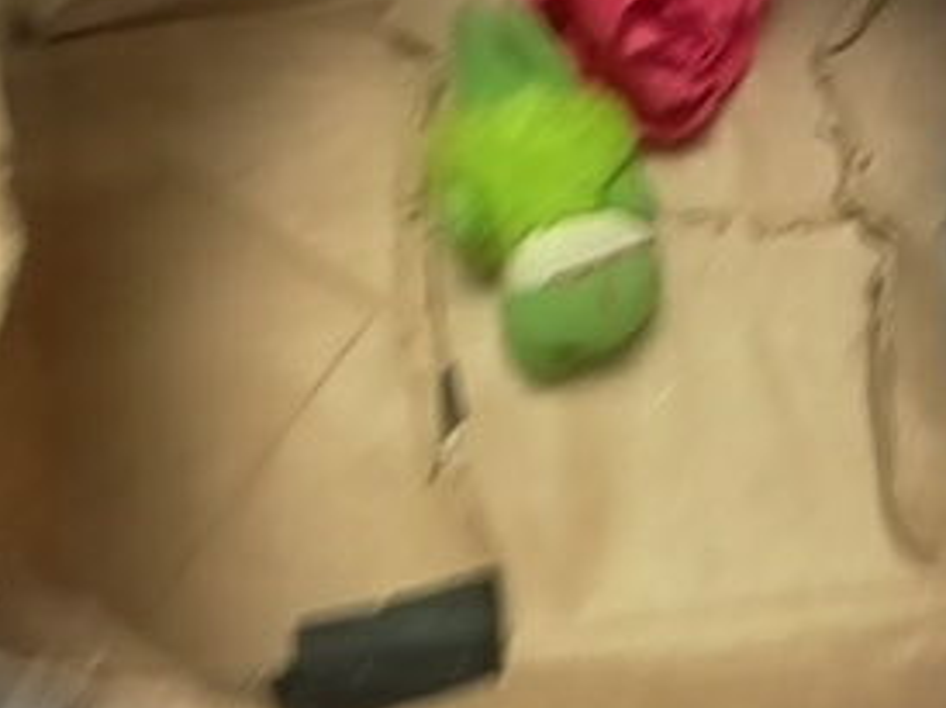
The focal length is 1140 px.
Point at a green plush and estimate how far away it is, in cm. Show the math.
Location: (543, 202)
Opposite edges: (457, 24), (629, 339)
Size in the image = √((629 - 457)² + (339 - 24)²) = 359 px
True size ≈ 7.8 cm
Depth = focal length × true size / size in the image = 1140 × 7.8 / 359 = 24.8 cm
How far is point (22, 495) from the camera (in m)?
0.262
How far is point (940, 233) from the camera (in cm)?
26.7
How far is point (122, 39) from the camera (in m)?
0.271
